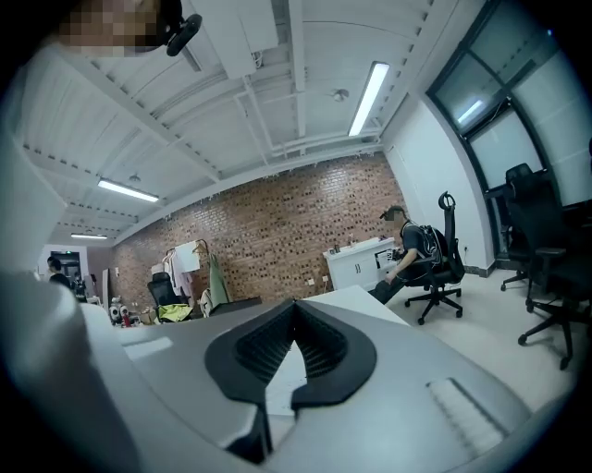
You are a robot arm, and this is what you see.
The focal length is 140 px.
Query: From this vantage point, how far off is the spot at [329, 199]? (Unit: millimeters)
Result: It's roughly 2298 mm from the lens.
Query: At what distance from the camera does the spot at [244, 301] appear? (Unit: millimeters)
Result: The depth is 646 mm.
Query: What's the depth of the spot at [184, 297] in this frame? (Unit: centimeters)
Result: 181.3 cm.
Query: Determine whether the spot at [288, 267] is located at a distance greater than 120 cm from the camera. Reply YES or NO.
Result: YES
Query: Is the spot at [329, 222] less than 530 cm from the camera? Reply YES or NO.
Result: YES
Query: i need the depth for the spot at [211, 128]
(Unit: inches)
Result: About 57.7 in from the camera.
